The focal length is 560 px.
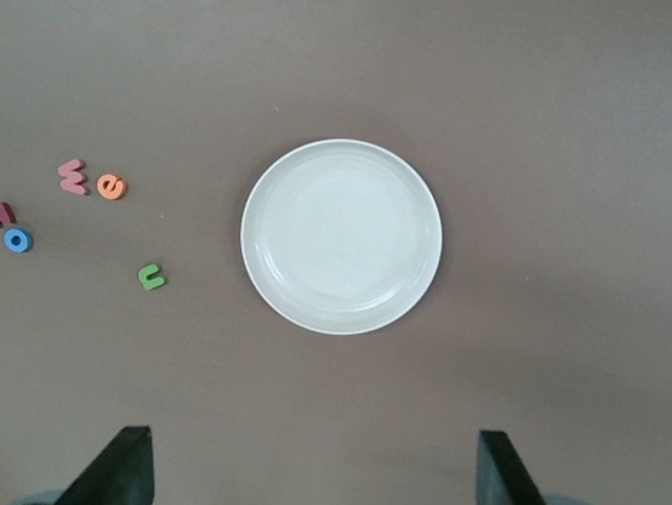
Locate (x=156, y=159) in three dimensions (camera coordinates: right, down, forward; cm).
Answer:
(-18.2, -9.5, 56.6)

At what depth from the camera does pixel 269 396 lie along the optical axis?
626 mm

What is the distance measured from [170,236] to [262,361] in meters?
0.17

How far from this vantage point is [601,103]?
0.52m

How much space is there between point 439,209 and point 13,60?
44.9cm

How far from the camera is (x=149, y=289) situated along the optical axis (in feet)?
1.98

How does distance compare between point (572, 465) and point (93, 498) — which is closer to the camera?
point (93, 498)

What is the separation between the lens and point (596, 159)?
1.750ft

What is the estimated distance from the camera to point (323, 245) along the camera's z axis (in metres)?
0.57

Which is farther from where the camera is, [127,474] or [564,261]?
[564,261]

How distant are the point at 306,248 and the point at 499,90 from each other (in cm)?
24.6

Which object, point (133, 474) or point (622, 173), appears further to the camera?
point (622, 173)

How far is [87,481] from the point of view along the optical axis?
0.405 ft

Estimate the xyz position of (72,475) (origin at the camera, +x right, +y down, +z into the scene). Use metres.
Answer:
(-0.315, 0.267, 0.675)

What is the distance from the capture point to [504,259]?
0.57m

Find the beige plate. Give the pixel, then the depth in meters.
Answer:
[339, 236], 0.566 meters

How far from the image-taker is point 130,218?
584mm

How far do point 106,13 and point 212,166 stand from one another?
0.17 metres
